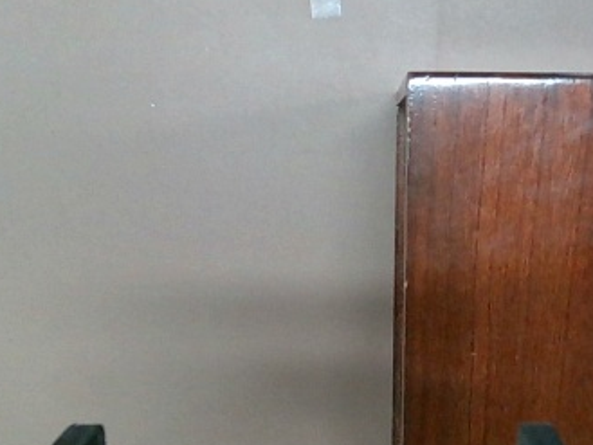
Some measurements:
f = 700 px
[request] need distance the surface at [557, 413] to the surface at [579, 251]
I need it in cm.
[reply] The distance is about 8.9 centimetres.
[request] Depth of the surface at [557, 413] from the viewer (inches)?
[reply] Roughly 14.6 inches.
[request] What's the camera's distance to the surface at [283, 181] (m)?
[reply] Roughly 0.579 metres.
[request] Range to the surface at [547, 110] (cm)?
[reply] Around 35.0 centimetres.
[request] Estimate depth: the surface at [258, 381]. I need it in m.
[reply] That's 0.604 metres.
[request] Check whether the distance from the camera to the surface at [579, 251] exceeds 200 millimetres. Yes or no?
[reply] Yes.
